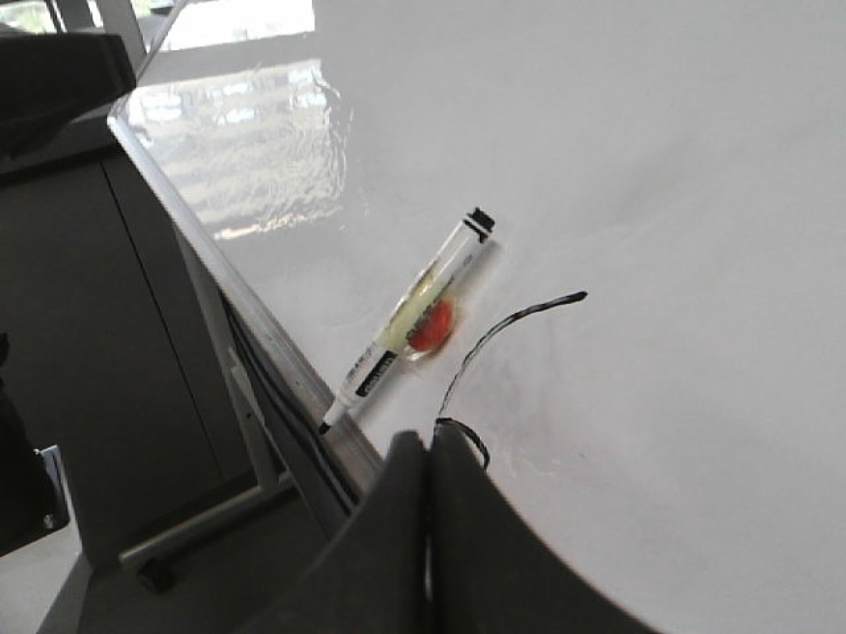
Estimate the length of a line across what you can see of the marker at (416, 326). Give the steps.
Physical span ≈ 10.9 cm
Edge pixels: (364, 398), (493, 221)
Span in the image = √((493 - 364)² + (398 - 221)²) = 219 px
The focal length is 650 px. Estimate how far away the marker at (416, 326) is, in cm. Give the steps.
Distance = focal length · physical span / span in the image = 650 · 10.9 / 219 = 32.4 cm
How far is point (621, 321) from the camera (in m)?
0.269
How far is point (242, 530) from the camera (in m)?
1.356
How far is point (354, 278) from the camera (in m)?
0.393
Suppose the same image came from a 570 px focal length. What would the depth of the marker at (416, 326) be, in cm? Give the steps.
Distance = focal length · physical span / span in the image = 570 · 10.9 / 219 = 28.4 cm
